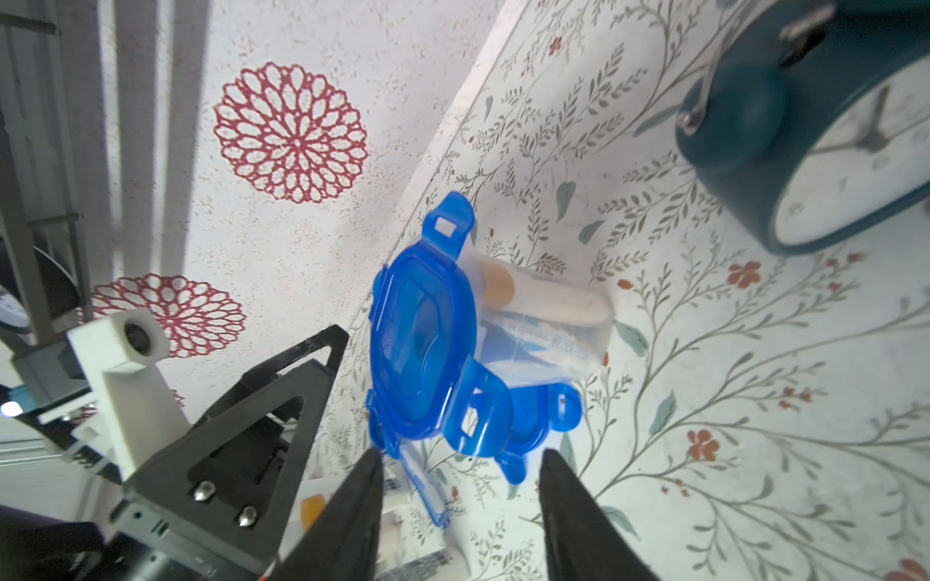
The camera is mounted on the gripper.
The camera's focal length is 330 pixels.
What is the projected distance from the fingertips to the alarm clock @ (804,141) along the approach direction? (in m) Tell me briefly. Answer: Approximately 0.052 meters.
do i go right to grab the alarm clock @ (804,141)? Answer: Yep
